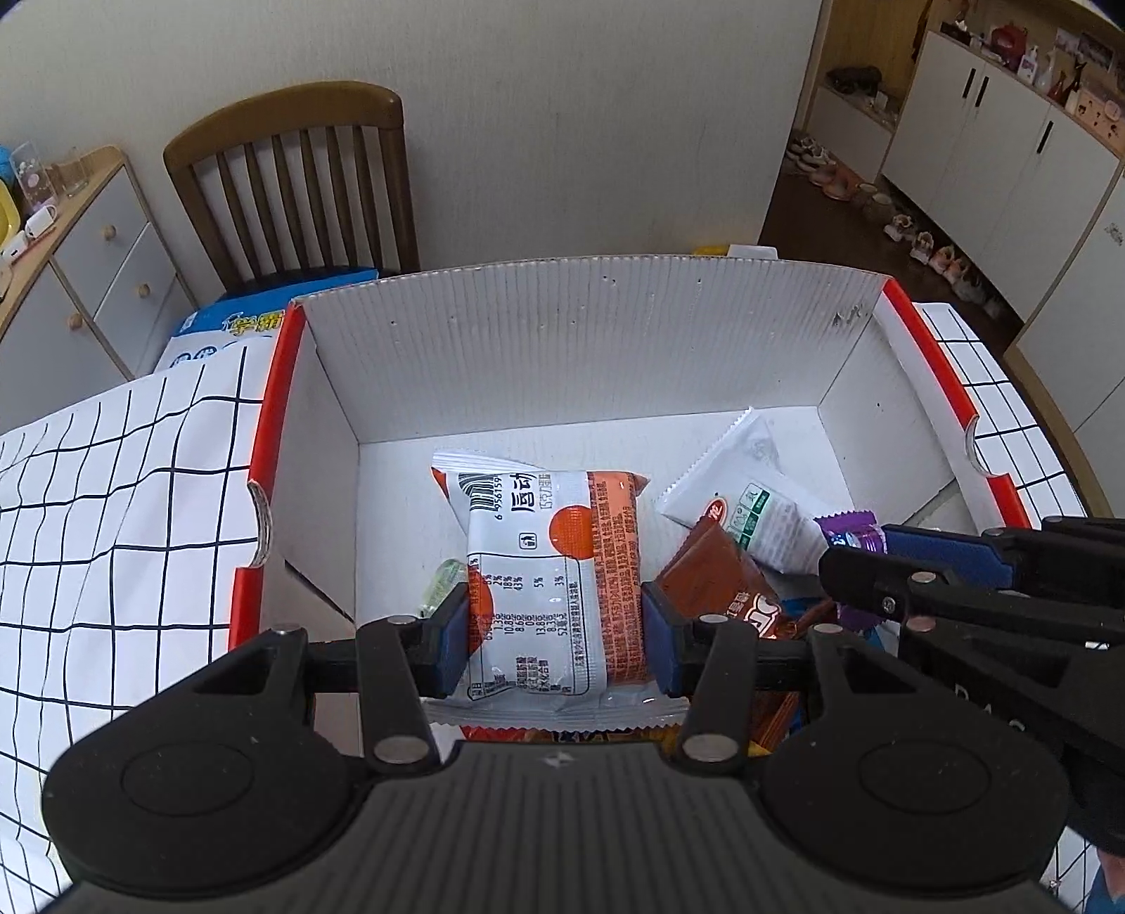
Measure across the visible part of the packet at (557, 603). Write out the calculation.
True span ≈ 7.5 cm
Edges: (556, 730), (560, 471)
Span in pixels = sqrt((560 - 556)^2 + (730 - 471)^2) = 259 px
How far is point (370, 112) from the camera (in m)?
0.589
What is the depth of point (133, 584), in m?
0.221
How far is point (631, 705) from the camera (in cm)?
13.7
